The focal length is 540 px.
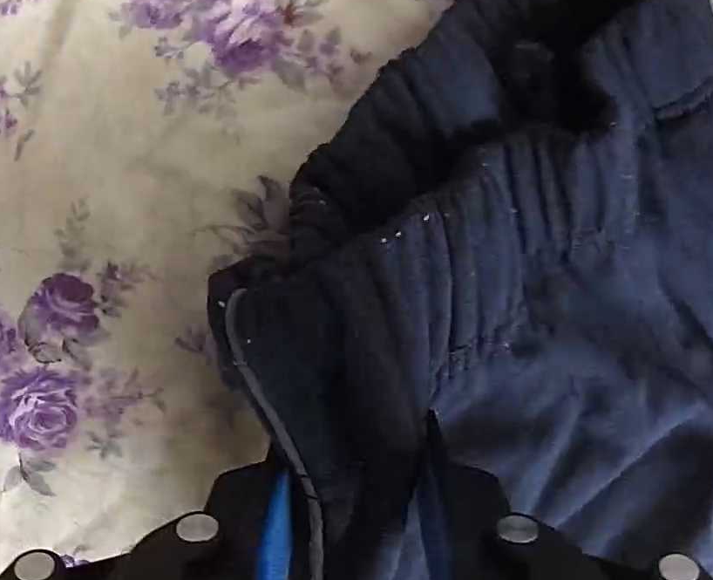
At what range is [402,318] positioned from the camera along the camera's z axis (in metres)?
0.127

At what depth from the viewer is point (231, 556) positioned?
2.91 inches

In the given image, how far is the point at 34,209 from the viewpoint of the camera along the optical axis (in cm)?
12.5

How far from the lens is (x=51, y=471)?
128 millimetres

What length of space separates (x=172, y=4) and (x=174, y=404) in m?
0.117

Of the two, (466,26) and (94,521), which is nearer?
(94,521)

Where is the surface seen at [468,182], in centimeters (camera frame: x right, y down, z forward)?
(3.1, -3.0, 14.4)

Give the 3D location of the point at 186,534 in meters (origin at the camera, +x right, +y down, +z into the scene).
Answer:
(-0.026, 0.038, 0.074)

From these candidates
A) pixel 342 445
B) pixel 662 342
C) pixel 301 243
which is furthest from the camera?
pixel 662 342

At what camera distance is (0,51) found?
0.117 metres

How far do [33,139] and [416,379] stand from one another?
4.72 inches

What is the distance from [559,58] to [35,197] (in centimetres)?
17.6

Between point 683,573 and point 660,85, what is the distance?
6.83 inches

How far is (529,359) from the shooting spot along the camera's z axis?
0.180m

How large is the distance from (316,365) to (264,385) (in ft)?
0.045

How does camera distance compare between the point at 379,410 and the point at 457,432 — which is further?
the point at 457,432

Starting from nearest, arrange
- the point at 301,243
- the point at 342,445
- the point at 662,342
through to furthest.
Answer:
the point at 342,445, the point at 301,243, the point at 662,342

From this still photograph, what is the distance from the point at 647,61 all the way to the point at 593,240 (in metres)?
0.072

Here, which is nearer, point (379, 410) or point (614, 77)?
point (379, 410)

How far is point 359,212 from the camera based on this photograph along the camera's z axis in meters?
0.152

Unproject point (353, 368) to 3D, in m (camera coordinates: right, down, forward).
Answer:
(-0.001, 0.018, 0.122)

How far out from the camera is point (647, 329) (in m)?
0.199

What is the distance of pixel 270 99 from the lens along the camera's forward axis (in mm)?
150
